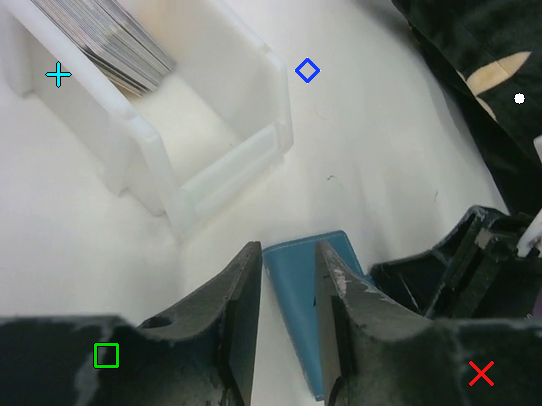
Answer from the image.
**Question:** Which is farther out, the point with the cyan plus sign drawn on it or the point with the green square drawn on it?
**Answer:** The point with the cyan plus sign drawn on it

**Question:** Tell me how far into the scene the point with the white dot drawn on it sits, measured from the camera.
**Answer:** 0.383 m

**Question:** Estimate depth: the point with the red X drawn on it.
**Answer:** 0.029 m

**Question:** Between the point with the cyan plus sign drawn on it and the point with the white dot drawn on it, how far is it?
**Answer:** 0.430 m

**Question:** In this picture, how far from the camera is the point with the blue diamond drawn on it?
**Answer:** 0.382 m

